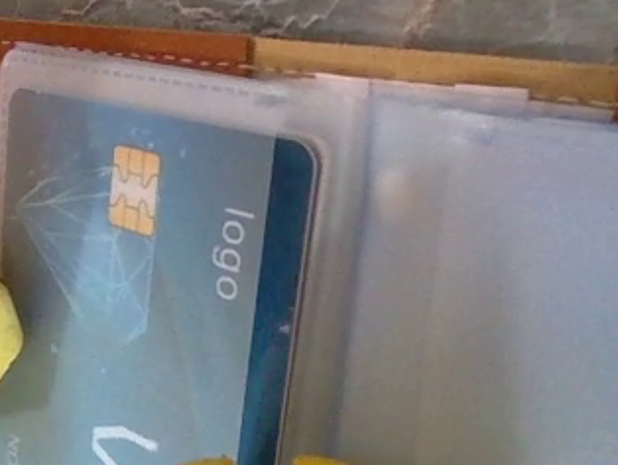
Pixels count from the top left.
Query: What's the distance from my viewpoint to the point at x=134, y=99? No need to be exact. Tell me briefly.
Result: Roughly 103mm from the viewpoint.
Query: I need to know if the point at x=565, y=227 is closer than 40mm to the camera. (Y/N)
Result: N
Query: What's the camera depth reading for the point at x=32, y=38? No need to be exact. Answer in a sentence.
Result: That's 117mm.
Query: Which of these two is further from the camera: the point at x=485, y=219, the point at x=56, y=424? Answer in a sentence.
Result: The point at x=56, y=424 is further.
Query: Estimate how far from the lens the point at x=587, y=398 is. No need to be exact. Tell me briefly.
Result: 78mm, roughly.
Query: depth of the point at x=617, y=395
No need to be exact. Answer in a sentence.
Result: I'd estimate 77mm.
